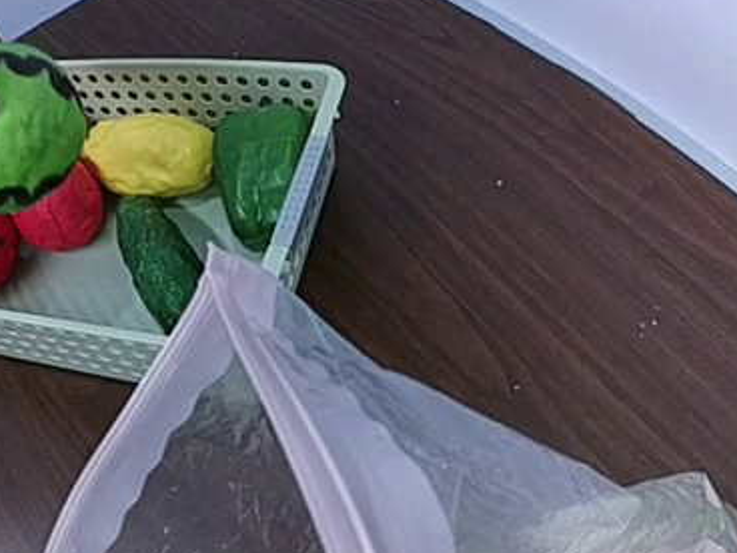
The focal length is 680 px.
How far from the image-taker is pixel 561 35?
550mm

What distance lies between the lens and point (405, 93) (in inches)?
20.56

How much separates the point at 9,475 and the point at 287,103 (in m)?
0.299

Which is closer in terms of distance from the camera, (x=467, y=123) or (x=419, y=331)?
(x=419, y=331)

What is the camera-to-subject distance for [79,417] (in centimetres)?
38.6

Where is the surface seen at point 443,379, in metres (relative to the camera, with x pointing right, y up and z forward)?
(0.043, -0.059, 0.384)

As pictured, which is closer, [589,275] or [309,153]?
[309,153]

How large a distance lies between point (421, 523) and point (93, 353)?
33.5 cm

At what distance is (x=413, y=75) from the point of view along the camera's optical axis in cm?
53.4

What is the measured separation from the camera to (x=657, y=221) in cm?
43.8

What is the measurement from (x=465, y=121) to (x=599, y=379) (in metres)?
0.224

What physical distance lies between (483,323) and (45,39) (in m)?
0.536

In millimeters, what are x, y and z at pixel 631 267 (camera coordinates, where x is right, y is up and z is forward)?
(170, 8, 419)

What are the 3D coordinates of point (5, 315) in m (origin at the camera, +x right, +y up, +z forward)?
(-0.199, -0.018, 0.336)

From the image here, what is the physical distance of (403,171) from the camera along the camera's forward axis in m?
0.475

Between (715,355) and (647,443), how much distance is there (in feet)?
0.256

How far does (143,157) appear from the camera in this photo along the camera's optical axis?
0.435 meters

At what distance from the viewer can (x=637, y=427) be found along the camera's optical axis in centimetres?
35.9

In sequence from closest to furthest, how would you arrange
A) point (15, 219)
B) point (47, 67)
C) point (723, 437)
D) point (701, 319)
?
point (47, 67)
point (723, 437)
point (701, 319)
point (15, 219)

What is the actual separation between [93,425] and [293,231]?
175 mm

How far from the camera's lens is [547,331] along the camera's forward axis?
1.304ft

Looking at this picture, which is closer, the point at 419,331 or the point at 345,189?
the point at 419,331

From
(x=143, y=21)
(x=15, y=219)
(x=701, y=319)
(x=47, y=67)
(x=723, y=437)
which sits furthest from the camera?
(x=143, y=21)
